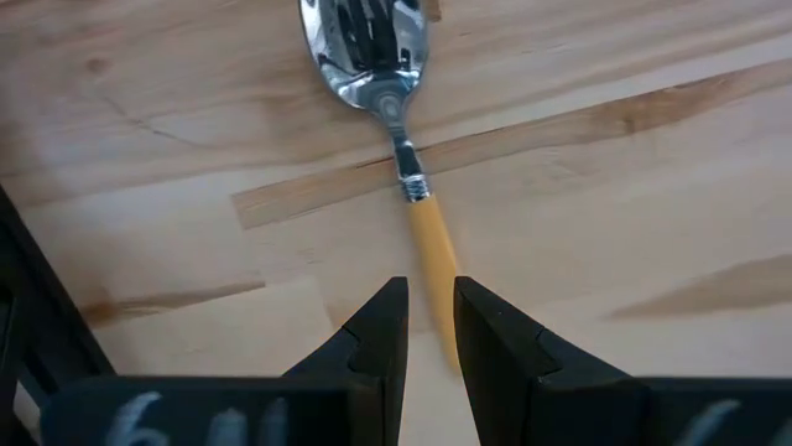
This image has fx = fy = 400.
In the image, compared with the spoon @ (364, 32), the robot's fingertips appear lower.
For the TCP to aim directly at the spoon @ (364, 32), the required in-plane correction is 23 mm left and 73 mm up.
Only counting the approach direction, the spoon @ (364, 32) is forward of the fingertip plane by 69 mm.
